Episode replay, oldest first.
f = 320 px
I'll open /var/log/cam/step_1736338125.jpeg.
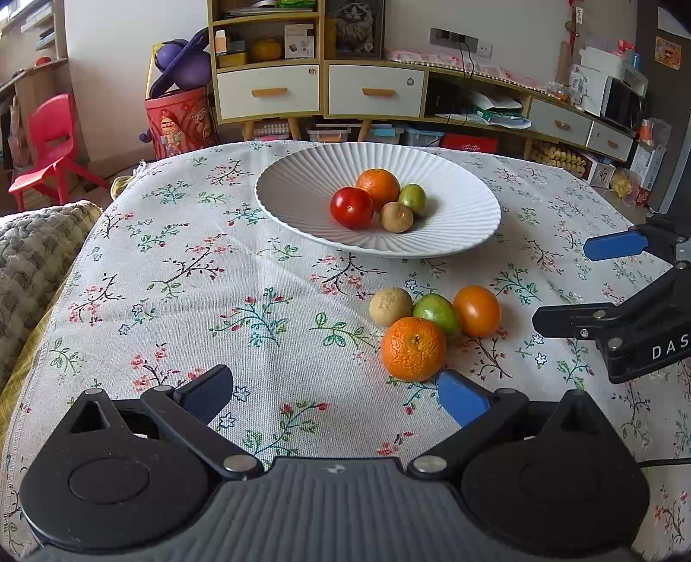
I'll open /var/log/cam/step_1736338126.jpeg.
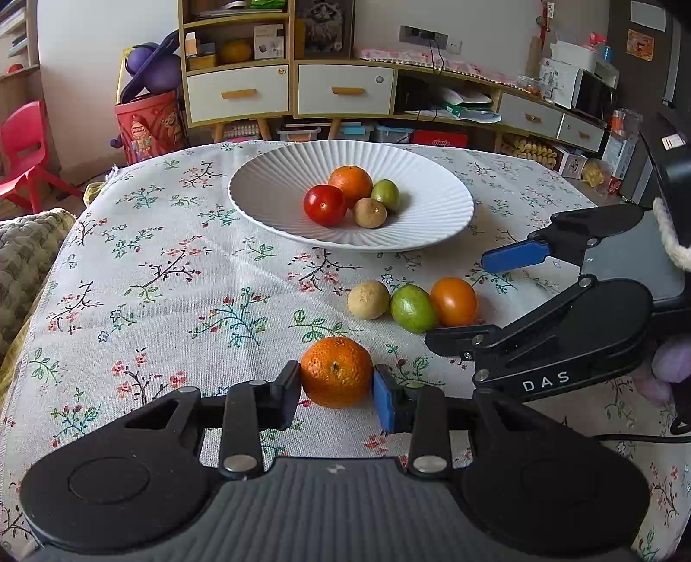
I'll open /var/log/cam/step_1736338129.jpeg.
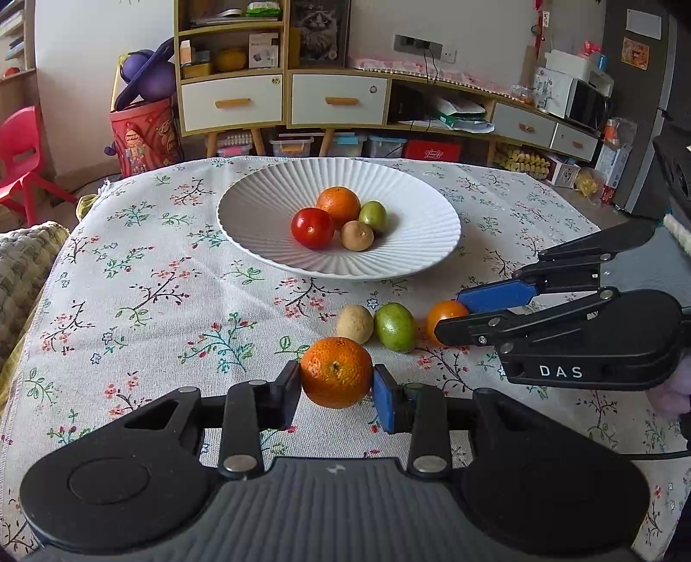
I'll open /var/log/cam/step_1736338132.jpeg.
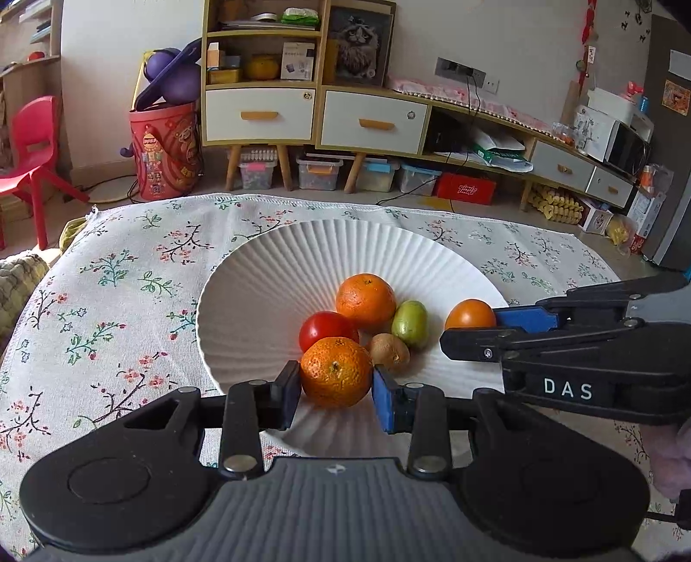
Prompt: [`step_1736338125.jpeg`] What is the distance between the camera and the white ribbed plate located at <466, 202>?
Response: approx. 0.266 metres

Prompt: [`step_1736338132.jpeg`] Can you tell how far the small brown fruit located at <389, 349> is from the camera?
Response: approx. 0.192 metres

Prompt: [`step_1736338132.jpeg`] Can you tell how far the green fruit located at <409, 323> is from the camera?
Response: approx. 0.207 metres

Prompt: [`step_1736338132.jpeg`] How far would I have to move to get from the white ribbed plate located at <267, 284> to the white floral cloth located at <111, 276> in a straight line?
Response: approx. 0.149 metres

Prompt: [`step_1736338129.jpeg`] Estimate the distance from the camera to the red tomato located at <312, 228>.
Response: approx. 0.256 metres

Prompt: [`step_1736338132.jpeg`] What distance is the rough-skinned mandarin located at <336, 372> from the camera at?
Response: approx. 0.141 metres

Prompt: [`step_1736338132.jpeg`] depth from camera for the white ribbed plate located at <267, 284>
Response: approx. 0.225 metres

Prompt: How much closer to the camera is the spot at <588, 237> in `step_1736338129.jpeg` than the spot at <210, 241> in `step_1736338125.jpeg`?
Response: 0.103 metres

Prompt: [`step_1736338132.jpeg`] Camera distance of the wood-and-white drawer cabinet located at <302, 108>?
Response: approx. 0.923 metres

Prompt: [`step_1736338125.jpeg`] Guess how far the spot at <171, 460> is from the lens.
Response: approx. 0.056 metres

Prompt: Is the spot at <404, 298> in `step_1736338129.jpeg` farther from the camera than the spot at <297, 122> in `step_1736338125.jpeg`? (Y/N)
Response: N

